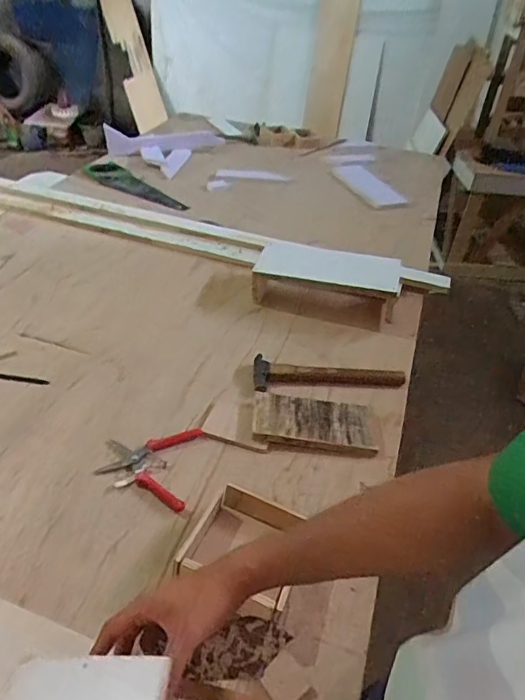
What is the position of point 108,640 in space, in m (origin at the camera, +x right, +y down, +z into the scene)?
(-0.136, 0.258, 0.450)

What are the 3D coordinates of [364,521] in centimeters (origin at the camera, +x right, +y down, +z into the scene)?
(9.0, 15.2, 44.8)

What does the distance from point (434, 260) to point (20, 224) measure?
6.854 ft

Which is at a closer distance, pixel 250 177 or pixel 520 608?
pixel 520 608

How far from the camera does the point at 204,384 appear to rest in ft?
3.410

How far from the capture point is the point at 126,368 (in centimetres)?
100.7

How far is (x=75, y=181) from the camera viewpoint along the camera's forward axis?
171.9cm

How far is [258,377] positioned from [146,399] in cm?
22.4

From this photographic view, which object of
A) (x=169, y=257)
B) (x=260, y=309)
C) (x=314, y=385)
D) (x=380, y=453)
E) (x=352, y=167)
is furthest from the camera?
(x=352, y=167)

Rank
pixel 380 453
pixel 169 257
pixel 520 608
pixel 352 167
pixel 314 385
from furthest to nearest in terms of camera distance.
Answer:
pixel 352 167, pixel 169 257, pixel 314 385, pixel 380 453, pixel 520 608

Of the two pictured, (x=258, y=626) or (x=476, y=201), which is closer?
(x=258, y=626)

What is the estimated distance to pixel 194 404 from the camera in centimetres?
98.7

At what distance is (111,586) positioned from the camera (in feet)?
2.244

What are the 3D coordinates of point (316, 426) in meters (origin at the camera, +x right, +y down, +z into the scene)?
(0.096, 0.136, 0.898)

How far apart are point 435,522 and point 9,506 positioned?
650mm

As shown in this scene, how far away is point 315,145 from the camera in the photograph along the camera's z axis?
2.100 m

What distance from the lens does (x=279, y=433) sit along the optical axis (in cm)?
88.1

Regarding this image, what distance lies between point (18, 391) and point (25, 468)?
0.554ft

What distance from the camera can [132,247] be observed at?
56.39 inches

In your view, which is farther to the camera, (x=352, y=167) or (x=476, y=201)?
(x=476, y=201)

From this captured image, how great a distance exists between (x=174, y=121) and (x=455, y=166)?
1.434 meters

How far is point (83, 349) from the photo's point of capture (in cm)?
105.6

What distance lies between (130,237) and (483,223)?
1.886 metres
